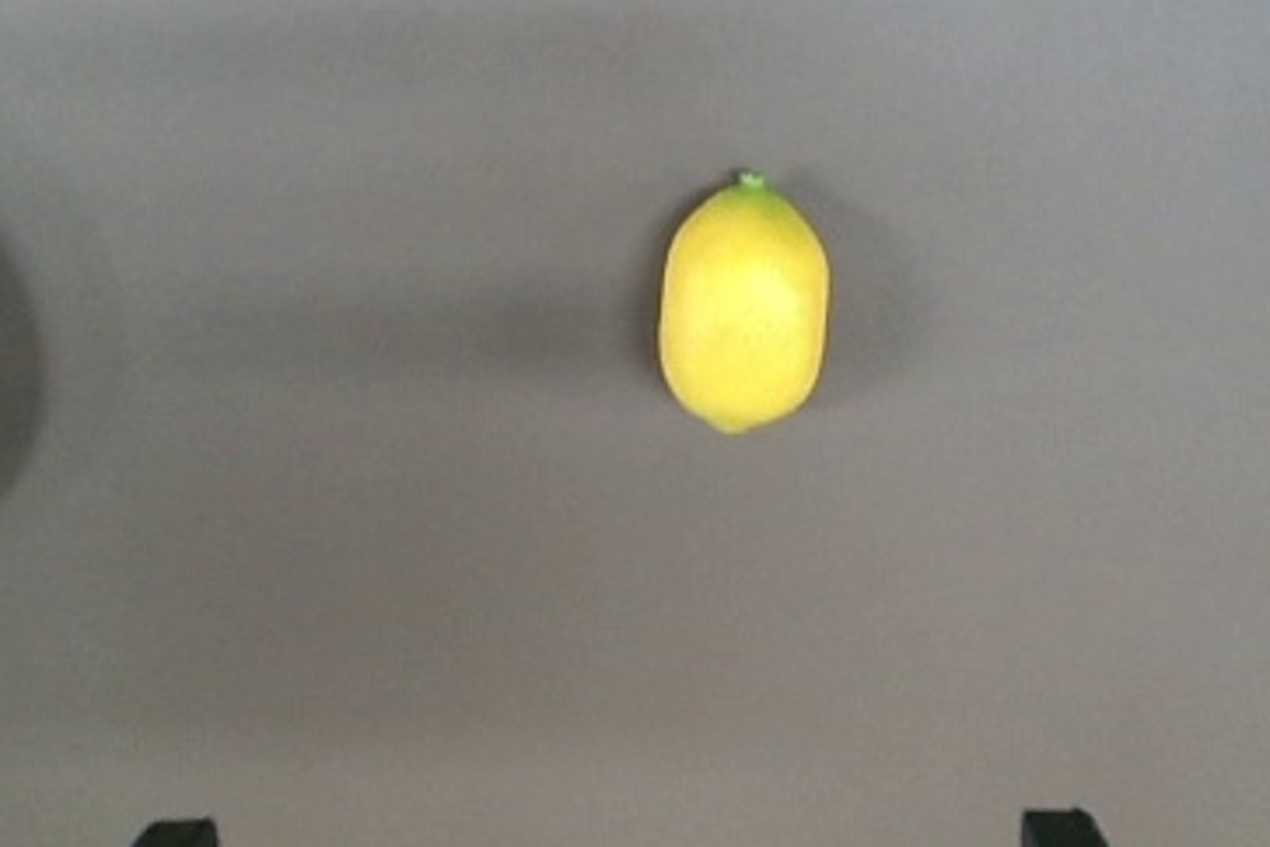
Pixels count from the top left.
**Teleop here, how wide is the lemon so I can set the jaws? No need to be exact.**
6 cm

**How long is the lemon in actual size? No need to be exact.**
9 cm

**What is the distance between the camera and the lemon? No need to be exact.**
46 cm

